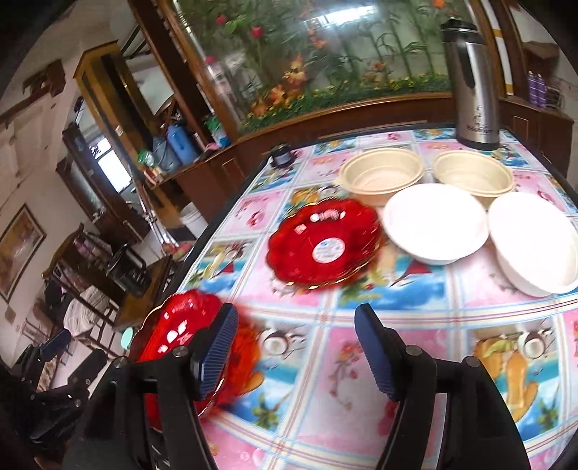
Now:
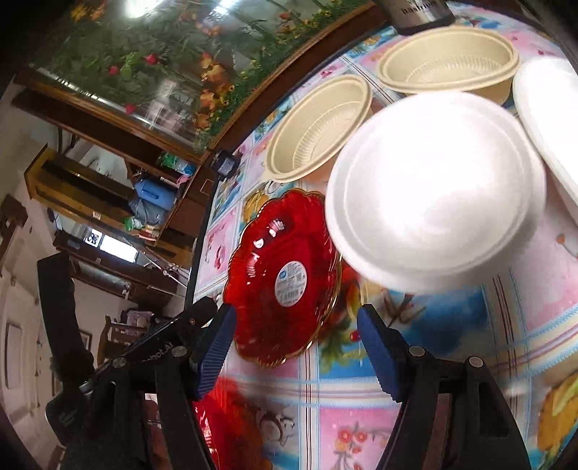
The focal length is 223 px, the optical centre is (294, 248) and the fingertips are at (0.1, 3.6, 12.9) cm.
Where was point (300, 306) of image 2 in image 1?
[332, 264]
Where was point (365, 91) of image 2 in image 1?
[421, 169]
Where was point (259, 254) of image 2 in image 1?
[310, 225]
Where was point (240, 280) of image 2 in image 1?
[288, 235]
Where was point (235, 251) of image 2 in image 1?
[288, 217]
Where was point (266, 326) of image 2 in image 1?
[301, 268]
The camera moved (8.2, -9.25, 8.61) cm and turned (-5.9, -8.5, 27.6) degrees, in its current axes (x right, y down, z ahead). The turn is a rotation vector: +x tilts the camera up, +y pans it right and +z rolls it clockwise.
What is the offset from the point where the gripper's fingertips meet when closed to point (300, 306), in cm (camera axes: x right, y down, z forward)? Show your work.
In image 1: (332, 264)
Lens distortion: small
With the camera's turn undone = (332, 264) rotated by (5.9, 8.5, -27.6) degrees = (364, 214)
Parallax in y = 214 - 306 = -92 px
Pixels from centre = 214 - 248 = -34 px
Depth = (focal length * move down - pixels from centre * move ahead) / parallax = (223 * (-9.25) - (-34) * 8.61) / (-92) = (-2062.75 - (-292.74)) / (-92) = -1770.01 / (-92) = 19.2 cm
Right of the camera = (x - centre x) * depth / focal length = (300 - 294) * 19.2 / 223 = 0.5 cm
Down from the camera = (y - centre y) * depth / focal length = (306 - 248) * 19.2 / 223 = 5.0 cm
Offset = (right, down, depth) - fingertips = (0.5, 5.0, 19.2) - (0.1, 3.6, 12.9) = (0.4, 1.4, 6.3) cm
Between the fingers? no
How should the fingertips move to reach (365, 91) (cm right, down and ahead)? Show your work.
In image 1: (421, 169)
Lens distortion: too large to triangulate
Estimated depth ~ 15.3 cm
Right of the camera ~ 6.2 cm
Down from the camera ~ -13.9 cm
Offset = (right, down, depth) - fingertips = (6.2, -13.9, 15.3) - (0.1, 3.6, 12.9) = (6.1, -17.5, 2.4) cm
Between the fingers? no
